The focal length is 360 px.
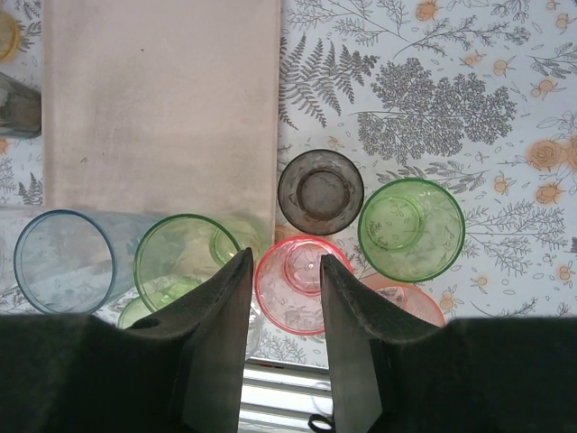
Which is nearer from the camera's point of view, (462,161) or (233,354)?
(233,354)

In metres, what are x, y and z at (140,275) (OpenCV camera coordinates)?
(-0.109, 0.044, 0.257)

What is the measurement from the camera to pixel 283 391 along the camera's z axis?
1.292ft

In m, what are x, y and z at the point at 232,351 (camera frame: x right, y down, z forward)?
(-0.016, 0.037, 0.096)

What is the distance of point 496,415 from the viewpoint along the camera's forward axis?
3.0 centimetres

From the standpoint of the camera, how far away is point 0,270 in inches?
16.85

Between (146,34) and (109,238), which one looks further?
(146,34)

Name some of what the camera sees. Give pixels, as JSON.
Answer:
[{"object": "pink glass", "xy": [302, 275]}]

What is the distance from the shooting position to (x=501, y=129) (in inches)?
13.90

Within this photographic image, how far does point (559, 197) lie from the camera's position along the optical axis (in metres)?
0.349

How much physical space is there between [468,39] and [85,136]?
426 millimetres

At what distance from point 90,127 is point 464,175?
41.3 cm

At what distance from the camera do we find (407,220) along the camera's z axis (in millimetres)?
366

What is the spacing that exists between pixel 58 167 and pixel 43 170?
16 millimetres

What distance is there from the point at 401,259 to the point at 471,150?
0.132 meters

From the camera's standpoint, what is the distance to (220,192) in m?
0.388

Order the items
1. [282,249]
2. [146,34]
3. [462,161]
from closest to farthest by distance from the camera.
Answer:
[282,249], [462,161], [146,34]

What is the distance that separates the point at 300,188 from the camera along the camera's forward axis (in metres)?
0.375
